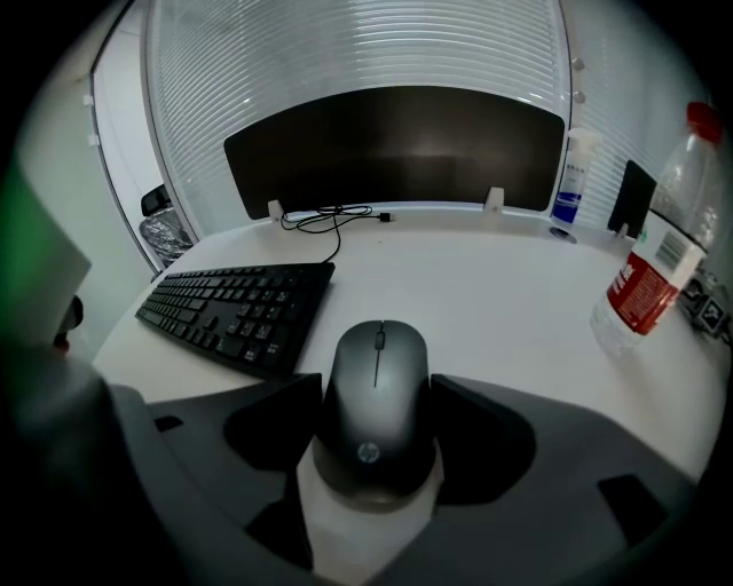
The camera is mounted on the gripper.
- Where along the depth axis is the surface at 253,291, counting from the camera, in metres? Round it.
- Its depth is about 0.16m.
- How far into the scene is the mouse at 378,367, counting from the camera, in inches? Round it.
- Looks like 4in.
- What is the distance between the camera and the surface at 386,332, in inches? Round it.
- The surface at 386,332 sits about 4in away.
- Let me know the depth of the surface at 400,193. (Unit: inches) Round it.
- It's 14in away.
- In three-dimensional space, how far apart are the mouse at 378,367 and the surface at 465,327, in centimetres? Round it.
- About 8cm apart.
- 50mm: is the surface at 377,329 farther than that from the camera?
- Yep
